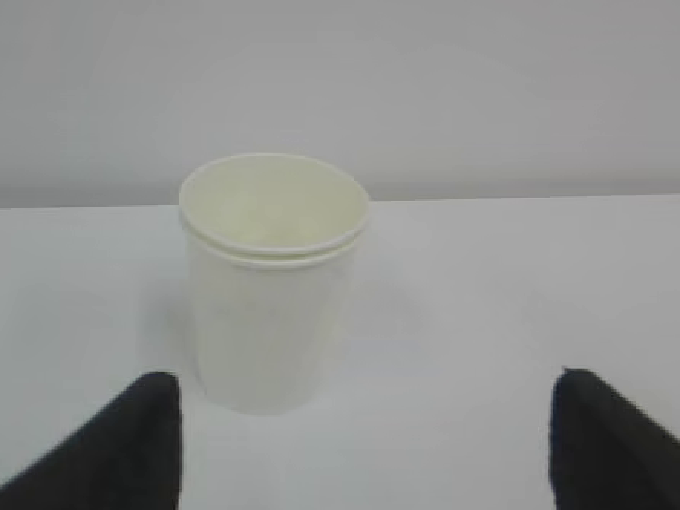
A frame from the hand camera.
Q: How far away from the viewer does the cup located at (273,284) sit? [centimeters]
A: roughly 25.7cm
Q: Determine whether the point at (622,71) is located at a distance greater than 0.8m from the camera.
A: no
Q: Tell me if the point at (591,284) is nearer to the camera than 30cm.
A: no
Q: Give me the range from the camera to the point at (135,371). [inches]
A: roughly 12.5in
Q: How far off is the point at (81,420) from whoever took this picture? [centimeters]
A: roughly 29.2cm
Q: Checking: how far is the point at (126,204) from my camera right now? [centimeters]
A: roughly 46.6cm
